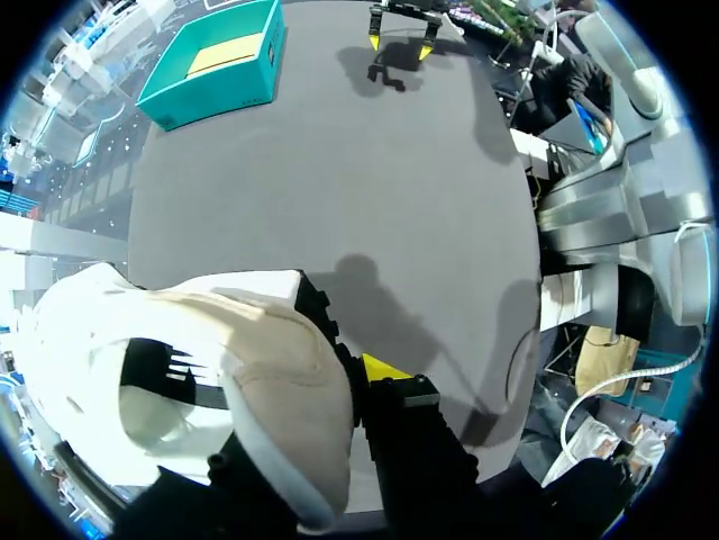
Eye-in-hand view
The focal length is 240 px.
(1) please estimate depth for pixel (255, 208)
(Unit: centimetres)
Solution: 40.1 cm.
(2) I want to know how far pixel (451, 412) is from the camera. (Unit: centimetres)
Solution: 41.4 cm.
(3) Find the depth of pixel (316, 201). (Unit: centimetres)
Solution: 41.0 cm.
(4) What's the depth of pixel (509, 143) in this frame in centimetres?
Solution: 45.1 cm.
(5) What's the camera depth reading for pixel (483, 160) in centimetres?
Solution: 44.2 cm.
